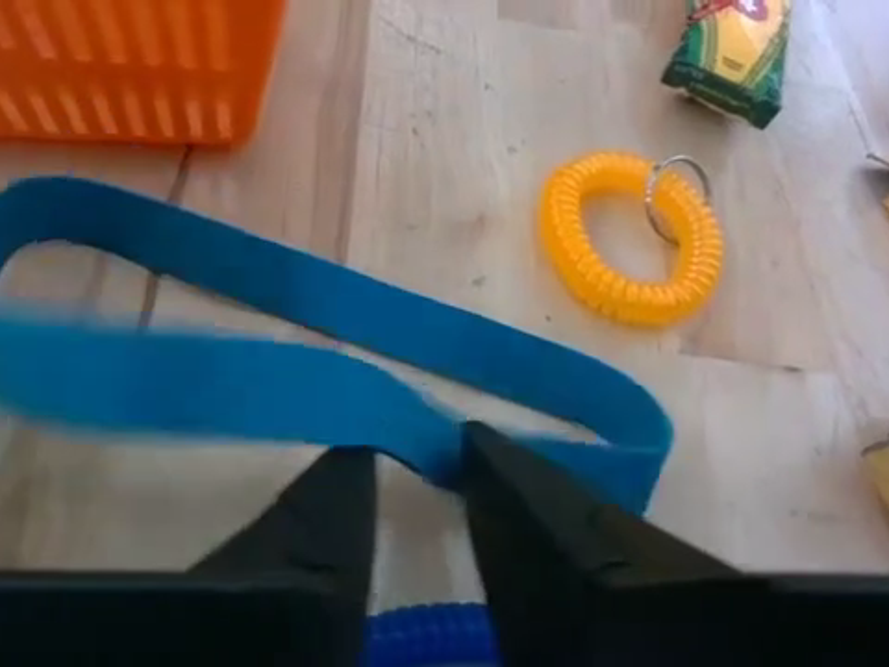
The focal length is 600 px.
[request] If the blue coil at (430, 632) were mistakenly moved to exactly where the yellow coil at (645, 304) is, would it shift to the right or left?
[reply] right
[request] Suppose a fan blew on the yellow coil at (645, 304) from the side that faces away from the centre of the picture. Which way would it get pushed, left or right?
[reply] left
